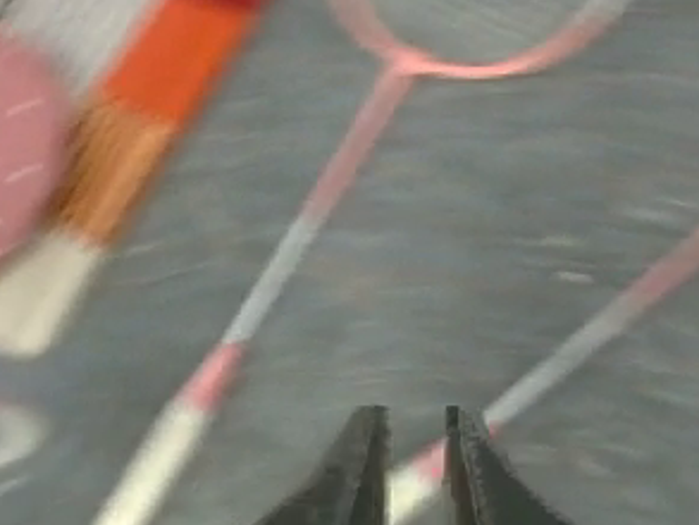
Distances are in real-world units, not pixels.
| d(the point at <509, 380>, the point at <203, 514>) | 20 centimetres |
| distance from camera to the point at <280, 46> | 64 centimetres |
| the point at <461, 15> depth value | 60 centimetres |
| the point at <650, 153> to the point at <526, 225> straight line | 9 centimetres |
| the point at <509, 380> z-depth | 53 centimetres |
